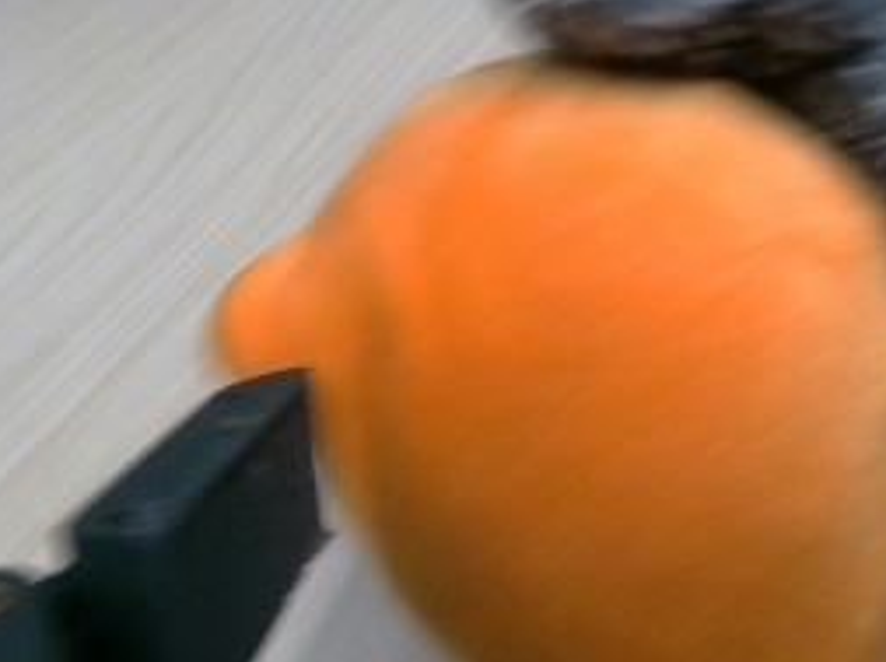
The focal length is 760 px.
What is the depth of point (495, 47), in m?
0.338
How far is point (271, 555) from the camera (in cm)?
8.1
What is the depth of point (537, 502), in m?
0.095
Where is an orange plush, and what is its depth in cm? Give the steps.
Pixel: (611, 313)
Edge pixels: (431, 627), (869, 189)
Span in the image = √((869 - 431)² + (627 - 189)²) = 619 px
Actual span ≈ 8.2 cm
Depth = focal length · actual span / span in the image = 760 · 8.2 / 619 = 10.1 cm
